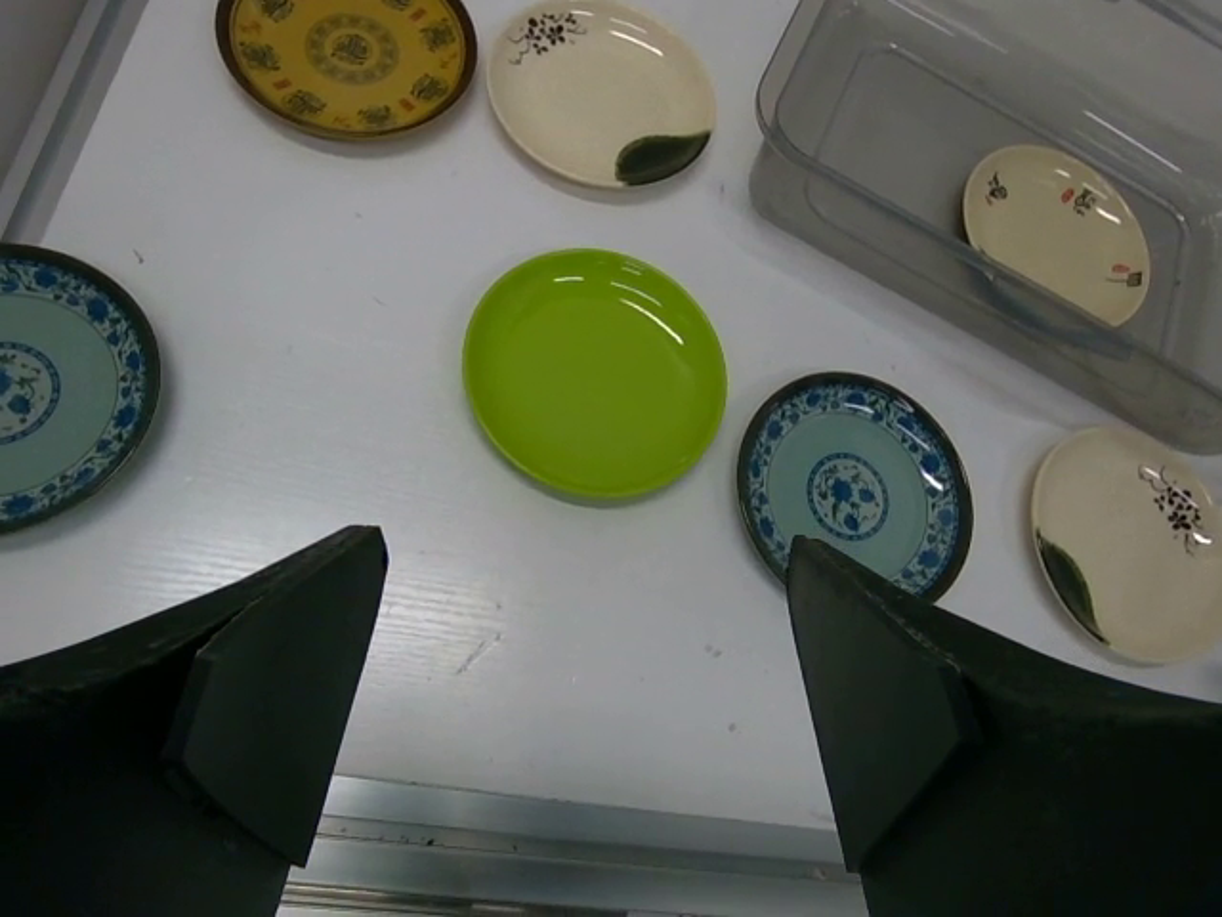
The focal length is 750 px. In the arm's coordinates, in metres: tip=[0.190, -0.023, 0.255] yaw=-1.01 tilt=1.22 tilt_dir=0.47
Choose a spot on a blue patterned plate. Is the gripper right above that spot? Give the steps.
Blue patterned plate: at (79, 344)
Where the gripper would land: (483, 652)
Offset right in the image ~ -0.211 m
Offset up in the image ~ 0.144 m
Image right, in the arm's axes = (cos(yaw), sin(yaw)) = (cos(-1.01), sin(-1.01)) = (0.532, -0.847)
Image up, in the arm's axes = (-sin(yaw), cos(yaw)) = (0.847, 0.532)
Move = offset right * image right + offset up * image up = -0.211 * (0.532, -0.847) + 0.144 * (0.847, 0.532) = (0.010, 0.255) m
Goal = tip + move = (0.190, -0.023) + (0.010, 0.255) = (0.200, 0.232) m
Distance to move = sqrt(0.010**2 + 0.255**2) = 0.255 m
Lined up (within 0.02 m)? 0.255 >= 0.02, so no
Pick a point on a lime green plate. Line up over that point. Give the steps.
Lime green plate: at (592, 354)
Where the gripper would land: (483, 652)
Offset right in the image ~ 0.052 m
Offset up in the image ~ 0.169 m
Image right, in the arm's axes = (cos(yaw), sin(yaw)) = (cos(-1.01), sin(-1.01)) = (0.532, -0.847)
Image up, in the arm's axes = (-sin(yaw), cos(yaw)) = (0.847, 0.532)
Move = offset right * image right + offset up * image up = 0.052 * (0.532, -0.847) + 0.169 * (0.847, 0.532) = (0.171, 0.046) m
Goal = tip + move = (0.190, -0.023) + (0.171, 0.046) = (0.361, 0.023) m
Distance to move = sqrt(0.171**2 + 0.046**2) = 0.177 m
Lined up to begin with (within 0.02 m)? 0.177 >= 0.02, so no
